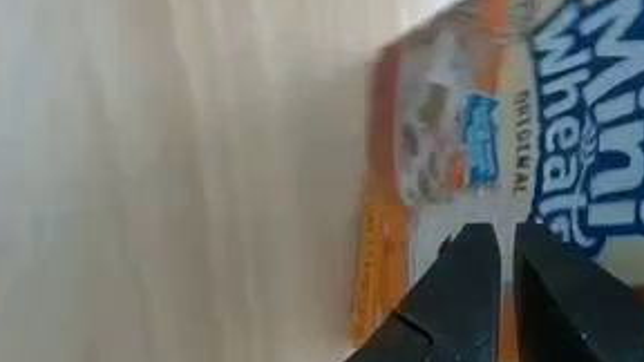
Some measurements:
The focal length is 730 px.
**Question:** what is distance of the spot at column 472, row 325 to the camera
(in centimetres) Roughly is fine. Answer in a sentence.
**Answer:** The spot at column 472, row 325 sits about 7 cm away.

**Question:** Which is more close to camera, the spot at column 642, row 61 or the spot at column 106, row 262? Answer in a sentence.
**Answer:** That would be the spot at column 642, row 61.

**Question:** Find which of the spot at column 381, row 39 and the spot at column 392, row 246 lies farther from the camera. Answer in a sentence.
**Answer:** The spot at column 381, row 39, it's more distant.

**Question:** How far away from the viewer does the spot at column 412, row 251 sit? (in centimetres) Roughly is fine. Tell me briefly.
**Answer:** Estimated at 15 cm.

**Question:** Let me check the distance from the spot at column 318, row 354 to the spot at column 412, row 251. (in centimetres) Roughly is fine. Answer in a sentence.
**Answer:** It's about 3 cm.

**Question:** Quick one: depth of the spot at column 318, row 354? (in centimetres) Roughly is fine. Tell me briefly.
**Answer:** 16 cm.

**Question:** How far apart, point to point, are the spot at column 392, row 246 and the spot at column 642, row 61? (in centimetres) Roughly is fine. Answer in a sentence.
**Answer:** I get 7 cm.

